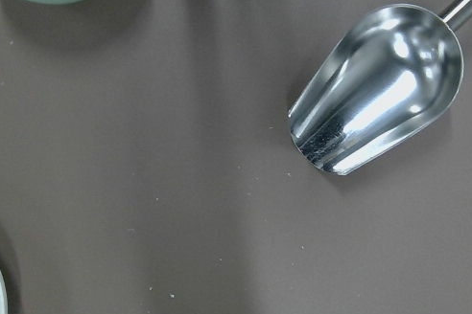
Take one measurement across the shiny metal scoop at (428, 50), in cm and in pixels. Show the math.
True span: about 8.1 cm
Opposite edges: (384, 6), (460, 82)
Apparent span = sqrt((460 - 384)^2 + (82 - 6)^2) = 107 px
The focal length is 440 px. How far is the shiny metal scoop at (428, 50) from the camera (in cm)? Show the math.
Distance = focal length * true span / apparent span = 440 * 8.1 / 107 = 33.3 cm
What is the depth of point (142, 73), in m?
0.383
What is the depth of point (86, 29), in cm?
38.6
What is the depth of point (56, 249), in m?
0.379
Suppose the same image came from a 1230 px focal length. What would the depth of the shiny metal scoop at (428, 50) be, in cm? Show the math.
Distance = focal length * true span / apparent span = 1230 * 8.1 / 107 = 93.1 cm
